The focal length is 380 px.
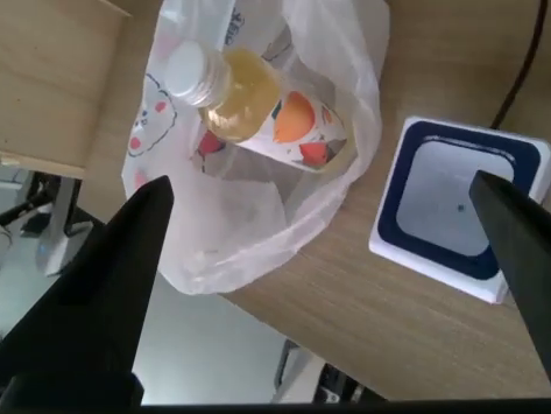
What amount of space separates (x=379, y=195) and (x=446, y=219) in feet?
0.309

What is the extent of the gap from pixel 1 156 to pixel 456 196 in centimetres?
63.9

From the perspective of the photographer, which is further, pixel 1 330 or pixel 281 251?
pixel 1 330

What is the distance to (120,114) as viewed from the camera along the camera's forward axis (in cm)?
60.7

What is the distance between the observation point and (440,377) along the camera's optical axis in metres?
0.283

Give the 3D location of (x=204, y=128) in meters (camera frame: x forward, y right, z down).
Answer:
(0.405, -0.075, -0.083)

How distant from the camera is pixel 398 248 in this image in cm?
26.1

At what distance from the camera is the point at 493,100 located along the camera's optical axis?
0.286 m

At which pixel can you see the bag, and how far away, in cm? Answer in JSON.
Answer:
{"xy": [220, 231], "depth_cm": 40.3}

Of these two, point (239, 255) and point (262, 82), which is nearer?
point (262, 82)

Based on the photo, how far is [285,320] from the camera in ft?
1.222

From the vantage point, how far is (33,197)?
1.799 meters

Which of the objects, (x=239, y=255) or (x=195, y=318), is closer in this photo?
(x=239, y=255)

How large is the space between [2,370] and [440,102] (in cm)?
32.8

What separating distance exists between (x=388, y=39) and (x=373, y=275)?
0.211 m

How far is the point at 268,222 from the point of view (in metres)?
0.383

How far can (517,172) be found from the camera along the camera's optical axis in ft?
0.707

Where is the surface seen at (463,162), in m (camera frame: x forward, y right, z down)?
(0.235, 0.119, -0.028)
